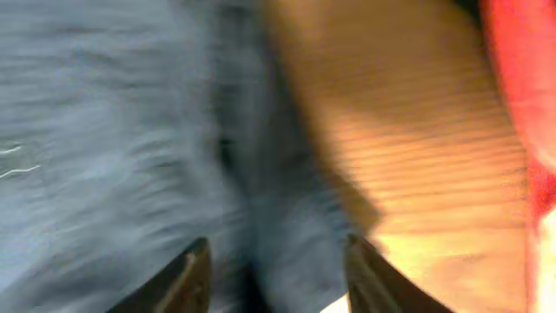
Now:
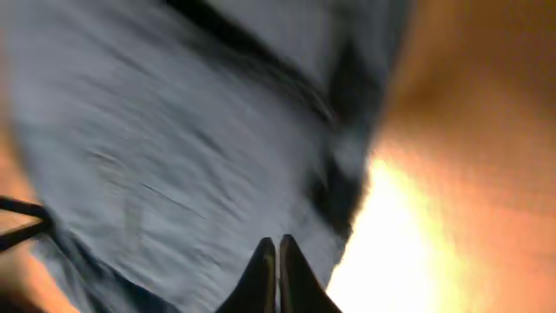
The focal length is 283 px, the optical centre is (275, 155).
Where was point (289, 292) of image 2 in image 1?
on the gripper
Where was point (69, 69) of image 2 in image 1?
out of view
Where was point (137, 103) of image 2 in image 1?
out of view
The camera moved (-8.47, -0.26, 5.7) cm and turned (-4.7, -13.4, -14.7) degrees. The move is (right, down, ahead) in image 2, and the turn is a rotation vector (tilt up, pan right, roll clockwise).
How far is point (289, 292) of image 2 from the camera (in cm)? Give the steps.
In image 1: it moves with the camera, so can't triangulate
Estimated depth ≈ 6.0 cm
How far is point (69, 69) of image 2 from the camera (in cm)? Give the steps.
In image 1: out of view, so can't triangulate
Estimated depth ≈ 21.7 cm
